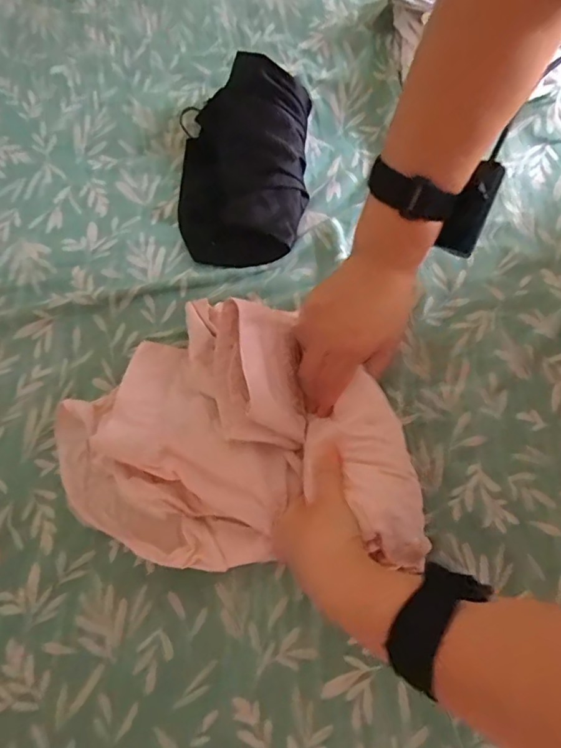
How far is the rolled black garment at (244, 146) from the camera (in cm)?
51.3
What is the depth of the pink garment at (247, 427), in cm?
41.5
